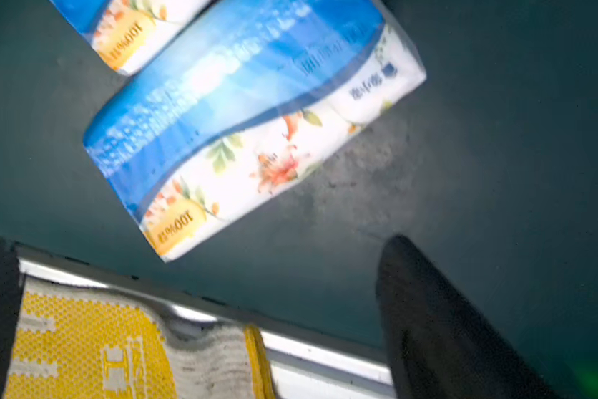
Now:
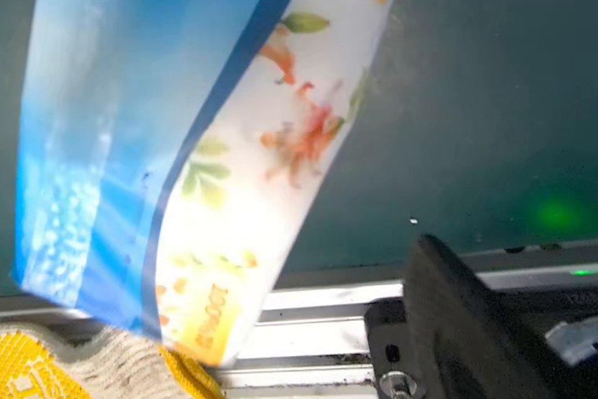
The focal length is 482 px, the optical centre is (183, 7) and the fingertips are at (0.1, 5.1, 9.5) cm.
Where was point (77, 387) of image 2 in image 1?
[164, 375]
